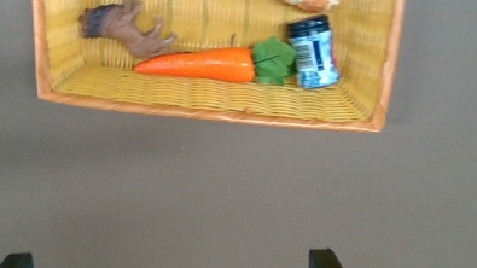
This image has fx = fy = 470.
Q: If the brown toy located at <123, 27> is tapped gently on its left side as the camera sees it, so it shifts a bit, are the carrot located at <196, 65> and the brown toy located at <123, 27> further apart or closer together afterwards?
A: closer together
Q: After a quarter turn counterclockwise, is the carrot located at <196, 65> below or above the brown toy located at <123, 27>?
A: above
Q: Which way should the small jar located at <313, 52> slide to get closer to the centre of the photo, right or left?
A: left
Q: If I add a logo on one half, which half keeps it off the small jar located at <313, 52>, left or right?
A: left
